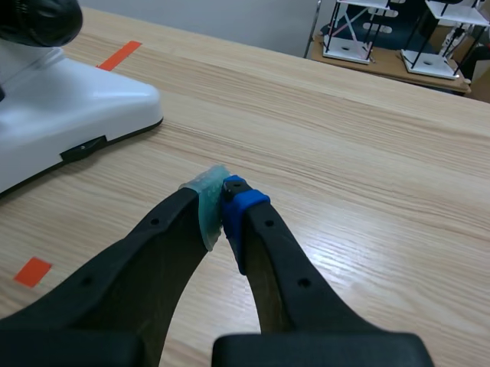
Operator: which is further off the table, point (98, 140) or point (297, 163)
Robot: point (98, 140)
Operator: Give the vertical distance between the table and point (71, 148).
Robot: approx. 0.025m
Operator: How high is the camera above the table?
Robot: approx. 0.230m
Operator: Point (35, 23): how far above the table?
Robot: approx. 0.124m
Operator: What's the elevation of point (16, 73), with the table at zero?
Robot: approx. 0.077m
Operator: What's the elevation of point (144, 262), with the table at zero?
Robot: approx. 0.156m
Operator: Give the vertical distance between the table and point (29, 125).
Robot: approx. 0.056m
